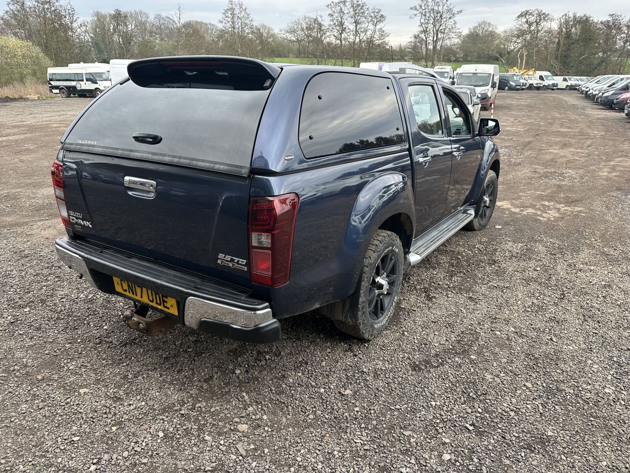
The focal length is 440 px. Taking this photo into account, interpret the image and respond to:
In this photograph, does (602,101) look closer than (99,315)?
No

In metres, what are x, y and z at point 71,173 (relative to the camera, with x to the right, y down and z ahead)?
(-1.59, -0.41, 2.86)

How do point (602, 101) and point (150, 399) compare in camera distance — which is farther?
point (602, 101)

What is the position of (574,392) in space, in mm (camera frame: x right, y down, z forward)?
(1647, 986, 2775)

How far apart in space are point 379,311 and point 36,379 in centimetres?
234

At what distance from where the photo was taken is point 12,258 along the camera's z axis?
460 centimetres

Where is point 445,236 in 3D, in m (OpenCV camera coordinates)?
(1.26, 0.00, 4.21)

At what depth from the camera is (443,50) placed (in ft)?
177

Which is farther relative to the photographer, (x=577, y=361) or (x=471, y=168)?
(x=471, y=168)

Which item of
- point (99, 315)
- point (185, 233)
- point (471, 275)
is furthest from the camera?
point (471, 275)

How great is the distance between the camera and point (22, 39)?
39.7 meters

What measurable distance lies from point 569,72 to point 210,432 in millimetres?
68081

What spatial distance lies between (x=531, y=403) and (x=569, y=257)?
283cm

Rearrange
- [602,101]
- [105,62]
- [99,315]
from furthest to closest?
[105,62] > [602,101] > [99,315]

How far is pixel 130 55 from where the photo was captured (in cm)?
5006

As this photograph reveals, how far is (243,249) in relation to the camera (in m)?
2.31

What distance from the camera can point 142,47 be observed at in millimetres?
47656

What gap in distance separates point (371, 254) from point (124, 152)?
1.69 m

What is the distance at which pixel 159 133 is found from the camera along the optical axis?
2572 millimetres

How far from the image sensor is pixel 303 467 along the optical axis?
2.21 metres

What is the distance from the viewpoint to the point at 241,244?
2311 mm

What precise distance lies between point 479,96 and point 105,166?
19.4 m

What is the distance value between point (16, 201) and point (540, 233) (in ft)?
25.1
